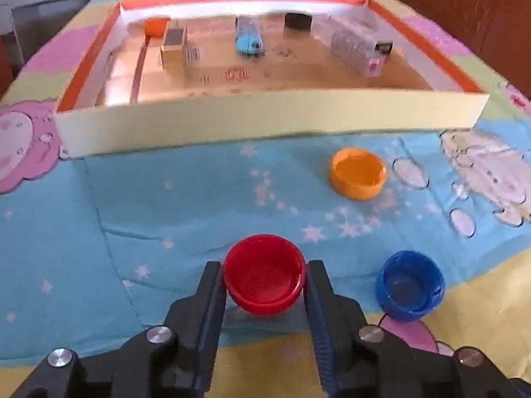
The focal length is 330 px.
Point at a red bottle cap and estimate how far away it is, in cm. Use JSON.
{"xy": [263, 285], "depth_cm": 12.4}
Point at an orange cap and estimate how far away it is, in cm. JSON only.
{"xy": [356, 173], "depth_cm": 17.7}
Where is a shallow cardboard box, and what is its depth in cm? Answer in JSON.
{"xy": [269, 124], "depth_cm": 19.2}
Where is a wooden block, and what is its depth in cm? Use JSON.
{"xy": [173, 50], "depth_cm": 23.8}
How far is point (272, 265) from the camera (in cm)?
13.0
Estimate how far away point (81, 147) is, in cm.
17.3
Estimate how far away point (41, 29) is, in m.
1.506
